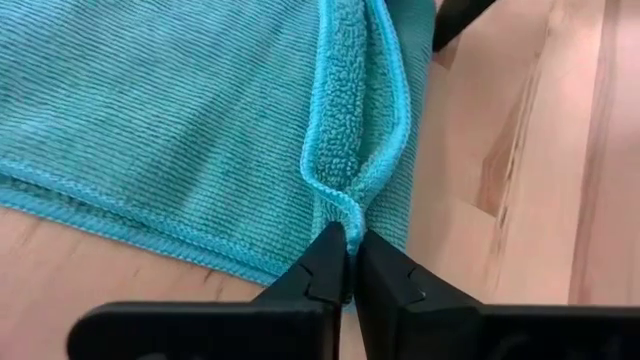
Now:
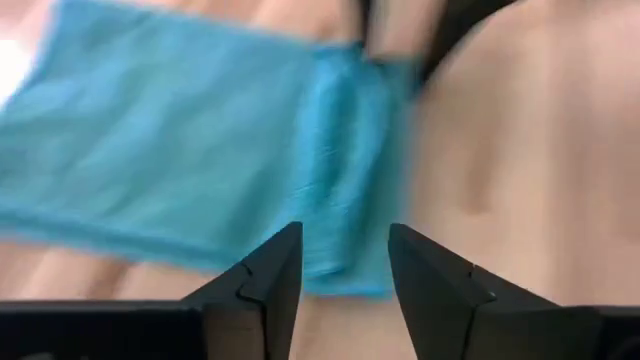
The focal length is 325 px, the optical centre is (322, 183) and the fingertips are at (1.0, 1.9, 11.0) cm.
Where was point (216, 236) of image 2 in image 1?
[121, 187]
